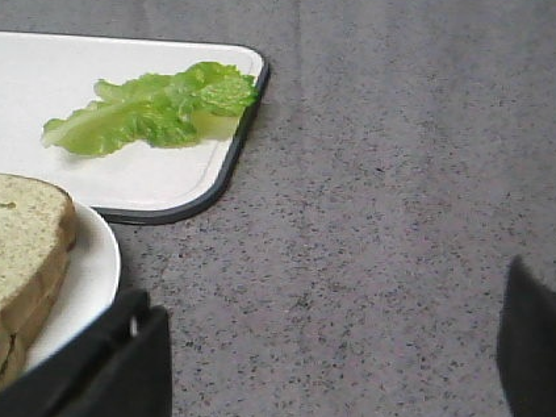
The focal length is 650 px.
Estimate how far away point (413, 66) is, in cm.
58.9
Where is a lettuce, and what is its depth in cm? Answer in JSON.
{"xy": [168, 111], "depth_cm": 47.9}
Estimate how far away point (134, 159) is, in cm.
46.2
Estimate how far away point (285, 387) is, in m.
0.318
